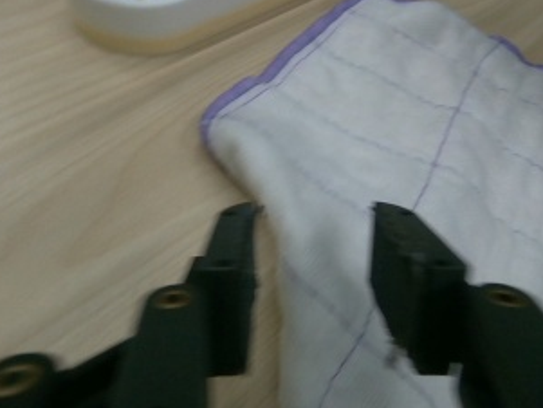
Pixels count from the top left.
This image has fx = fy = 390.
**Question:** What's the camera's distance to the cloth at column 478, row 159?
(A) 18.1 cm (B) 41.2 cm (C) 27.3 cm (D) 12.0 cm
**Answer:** A

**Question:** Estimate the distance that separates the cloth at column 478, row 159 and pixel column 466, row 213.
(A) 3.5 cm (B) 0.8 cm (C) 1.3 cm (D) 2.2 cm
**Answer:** A

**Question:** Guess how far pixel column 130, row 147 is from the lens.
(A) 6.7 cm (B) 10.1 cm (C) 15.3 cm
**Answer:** C

